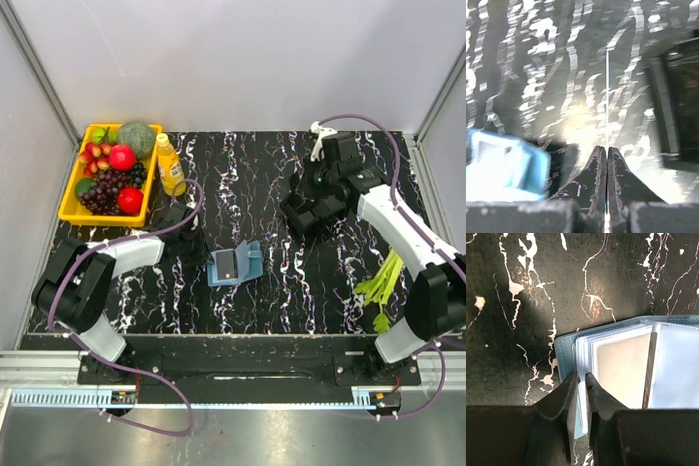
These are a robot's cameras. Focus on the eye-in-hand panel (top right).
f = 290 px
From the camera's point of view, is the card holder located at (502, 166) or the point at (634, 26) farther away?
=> the card holder located at (502, 166)
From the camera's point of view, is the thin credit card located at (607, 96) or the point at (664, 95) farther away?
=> the thin credit card located at (607, 96)
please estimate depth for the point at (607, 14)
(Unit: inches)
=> 13.1 inches
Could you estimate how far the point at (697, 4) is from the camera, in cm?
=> 29.6 centimetres
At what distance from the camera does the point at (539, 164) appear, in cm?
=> 34.2 centimetres
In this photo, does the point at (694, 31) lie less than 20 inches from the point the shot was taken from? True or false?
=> true
